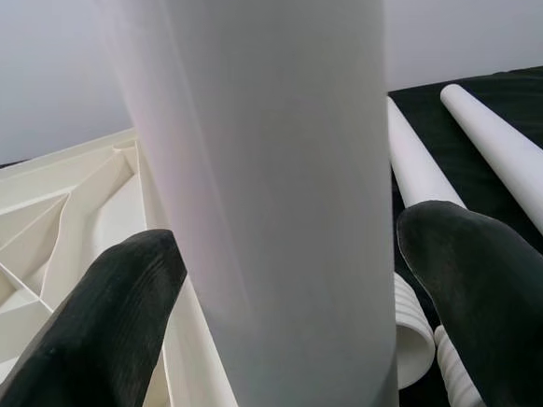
> In three-dimensional space, how far apart are the spot at <385, 343> and the spot at <291, 275>?
0.028 m
> How far away does the spot at <529, 274> sit from the point where this was shot?
0.063 m
> how far away is the spot at <151, 265> from the camera in this shot
0.078 m
> Check whether the distance from the camera to the spot at <309, 341> is below 0.04 m. Yes or no?
No
> Looking at this photo, what's the depth of the spot at <261, 242>?
0.058 m
> What's the depth to the spot at <291, 275>?
0.060 m
